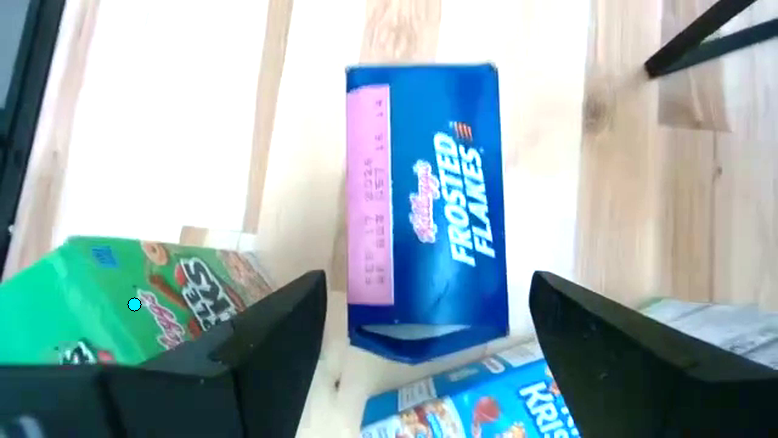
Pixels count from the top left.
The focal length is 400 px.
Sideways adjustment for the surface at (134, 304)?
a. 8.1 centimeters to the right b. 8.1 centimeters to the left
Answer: b
